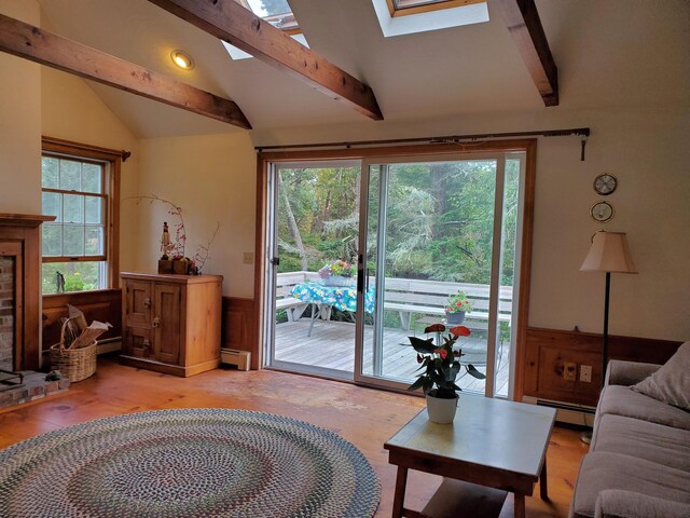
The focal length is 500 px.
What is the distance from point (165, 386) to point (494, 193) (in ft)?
10.2

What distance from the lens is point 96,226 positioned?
513 cm

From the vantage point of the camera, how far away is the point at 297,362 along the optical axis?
4949 millimetres

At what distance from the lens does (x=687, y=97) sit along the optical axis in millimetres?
3170

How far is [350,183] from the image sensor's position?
4.64 m

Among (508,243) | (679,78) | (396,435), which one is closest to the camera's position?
(396,435)

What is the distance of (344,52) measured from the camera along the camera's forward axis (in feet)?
12.1

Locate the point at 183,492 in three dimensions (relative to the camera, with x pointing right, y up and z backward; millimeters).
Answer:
(-789, -1143, -2434)

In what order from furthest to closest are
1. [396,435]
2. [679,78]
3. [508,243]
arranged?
1. [508,243]
2. [679,78]
3. [396,435]

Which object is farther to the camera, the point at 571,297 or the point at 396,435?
the point at 571,297

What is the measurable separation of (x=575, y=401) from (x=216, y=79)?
12.8 ft

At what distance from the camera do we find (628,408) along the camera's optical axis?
2.46 meters

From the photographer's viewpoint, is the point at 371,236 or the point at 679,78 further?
the point at 371,236

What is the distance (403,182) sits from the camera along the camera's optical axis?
4.21 m

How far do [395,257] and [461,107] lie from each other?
1319mm

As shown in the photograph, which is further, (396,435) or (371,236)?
(371,236)

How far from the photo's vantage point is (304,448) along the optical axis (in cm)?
298

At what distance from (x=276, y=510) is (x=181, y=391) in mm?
2050

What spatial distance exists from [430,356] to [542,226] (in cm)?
180

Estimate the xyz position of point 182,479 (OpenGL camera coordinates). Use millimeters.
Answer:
(-835, -1135, -2559)

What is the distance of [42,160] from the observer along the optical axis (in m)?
4.65

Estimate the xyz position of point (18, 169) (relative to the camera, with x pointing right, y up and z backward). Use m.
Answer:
(-2.65, 0.72, -4.04)

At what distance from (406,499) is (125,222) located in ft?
13.8
